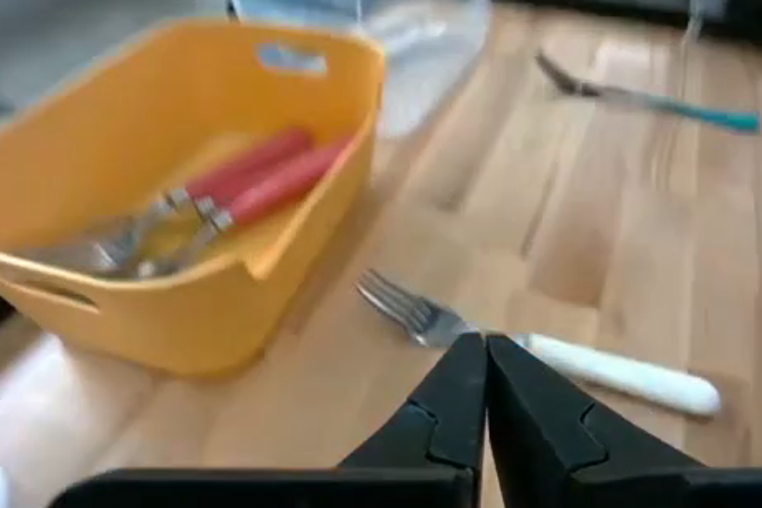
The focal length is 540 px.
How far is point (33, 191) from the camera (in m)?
0.253
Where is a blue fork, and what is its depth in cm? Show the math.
Position in the image: (658, 101)
Edge pixels: (541, 68), (757, 131)
Span in the image = √((757 − 541)² + (131 − 68)²) = 225 px
True span ≈ 17.1 cm
Distance = focal length × true span / span in the image = 540 × 17.1 / 225 = 41.0 cm
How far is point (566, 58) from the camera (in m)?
0.468
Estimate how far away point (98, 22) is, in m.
2.573
